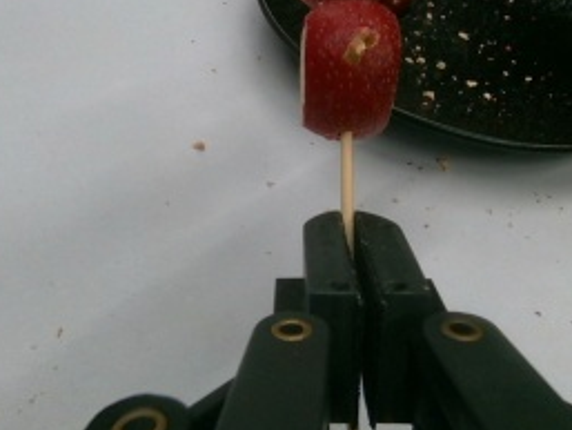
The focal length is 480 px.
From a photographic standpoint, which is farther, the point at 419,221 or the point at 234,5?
the point at 234,5

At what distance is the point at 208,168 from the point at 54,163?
55 millimetres

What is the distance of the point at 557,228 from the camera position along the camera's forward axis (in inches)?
7.12

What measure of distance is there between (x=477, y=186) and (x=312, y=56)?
0.120 meters

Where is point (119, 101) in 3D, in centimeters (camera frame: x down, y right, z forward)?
(-4.6, -6.8, 19.9)

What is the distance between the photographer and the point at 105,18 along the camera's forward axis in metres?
0.233

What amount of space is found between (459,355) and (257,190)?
121mm

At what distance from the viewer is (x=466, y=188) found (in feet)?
0.620

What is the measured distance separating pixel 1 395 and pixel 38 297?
0.029m

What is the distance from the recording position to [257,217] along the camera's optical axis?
170 millimetres

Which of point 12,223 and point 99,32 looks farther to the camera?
point 99,32

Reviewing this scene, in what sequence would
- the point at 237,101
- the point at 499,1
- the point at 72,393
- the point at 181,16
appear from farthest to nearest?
the point at 499,1 > the point at 181,16 > the point at 237,101 > the point at 72,393

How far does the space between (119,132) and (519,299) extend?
15.8cm

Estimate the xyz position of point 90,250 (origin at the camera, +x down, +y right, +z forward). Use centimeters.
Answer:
(1.1, -6.2, 15.5)

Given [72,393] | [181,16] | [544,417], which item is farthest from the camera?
[181,16]

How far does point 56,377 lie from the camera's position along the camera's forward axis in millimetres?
130

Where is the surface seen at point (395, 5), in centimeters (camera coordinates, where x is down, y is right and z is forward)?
(-10.4, 5.4, 24.0)

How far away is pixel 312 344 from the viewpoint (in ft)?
0.224

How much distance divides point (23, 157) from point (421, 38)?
182 mm

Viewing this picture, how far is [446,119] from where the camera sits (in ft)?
0.590

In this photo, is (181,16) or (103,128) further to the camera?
(181,16)

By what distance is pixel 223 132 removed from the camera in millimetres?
194

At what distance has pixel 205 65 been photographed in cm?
21.9
